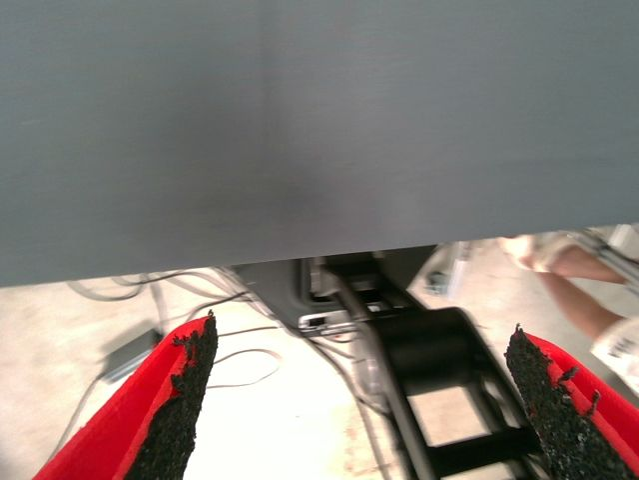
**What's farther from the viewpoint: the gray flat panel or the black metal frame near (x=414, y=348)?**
The black metal frame

